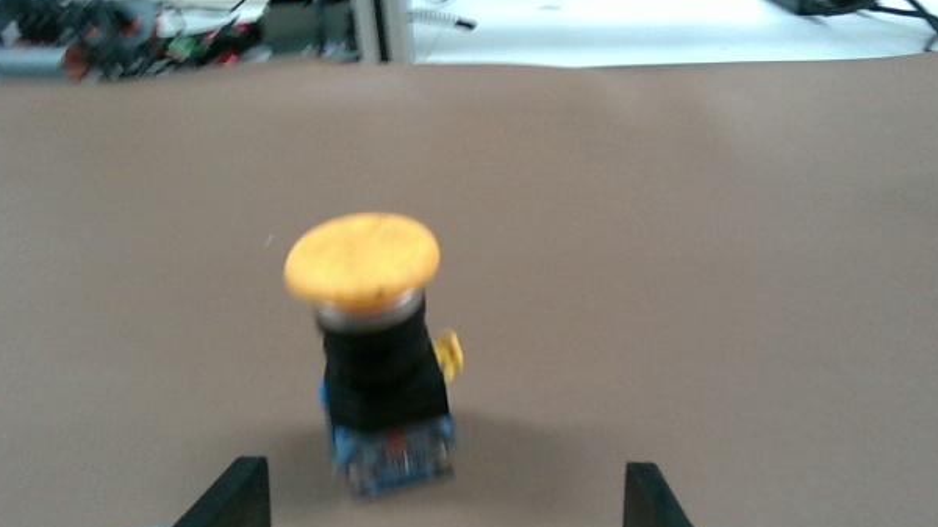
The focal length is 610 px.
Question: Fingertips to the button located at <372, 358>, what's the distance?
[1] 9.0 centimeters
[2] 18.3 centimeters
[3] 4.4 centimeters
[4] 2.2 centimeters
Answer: 3

